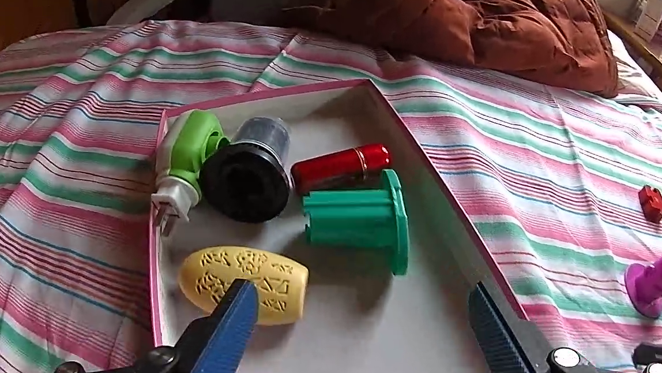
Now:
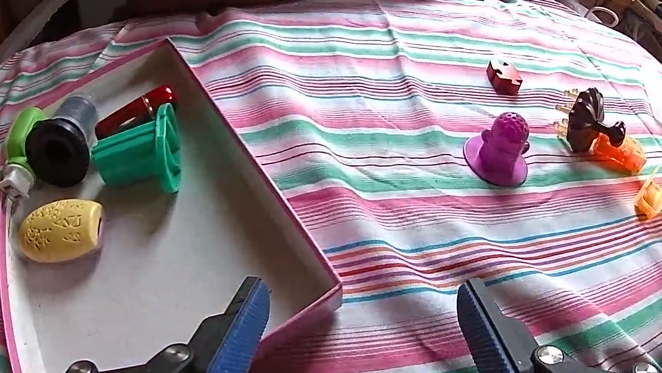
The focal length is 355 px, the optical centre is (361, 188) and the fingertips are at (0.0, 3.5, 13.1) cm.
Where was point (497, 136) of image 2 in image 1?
[658, 275]
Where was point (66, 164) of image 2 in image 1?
[252, 200]
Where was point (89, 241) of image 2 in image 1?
[296, 313]
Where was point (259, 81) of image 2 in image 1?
[468, 163]
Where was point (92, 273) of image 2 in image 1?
[281, 346]
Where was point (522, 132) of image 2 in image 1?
out of view
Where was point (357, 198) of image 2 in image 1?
[560, 317]
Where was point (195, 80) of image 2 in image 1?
[415, 146]
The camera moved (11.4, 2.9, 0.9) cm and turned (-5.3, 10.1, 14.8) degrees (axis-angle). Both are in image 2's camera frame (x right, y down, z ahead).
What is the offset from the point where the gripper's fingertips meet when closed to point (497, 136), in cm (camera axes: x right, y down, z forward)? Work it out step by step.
Match in image 1: (658, 275)
Lens distortion: too large to triangulate
Depth by eye ≈ 24.5 cm
Right of the camera ≈ 9.9 cm
Down from the camera ≈ -3.8 cm
From the fingertips = (right, down, depth) − fingertips = (9.9, -3.8, 24.5) − (0.0, 3.5, 13.1) = (9.9, -7.3, 11.4) cm
Between the fingers? no
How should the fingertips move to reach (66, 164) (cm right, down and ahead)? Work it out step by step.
Match in image 1: (252, 200)
Lens distortion: too large to triangulate
Depth by eye ≈ 19.3 cm
Right of the camera ≈ -21.7 cm
Down from the camera ≈ -1.8 cm
From the fingertips = (right, down, depth) − fingertips = (-21.7, -1.8, 19.3) − (0.0, 3.5, 13.1) = (-21.7, -5.3, 6.2) cm
Between the fingers? no
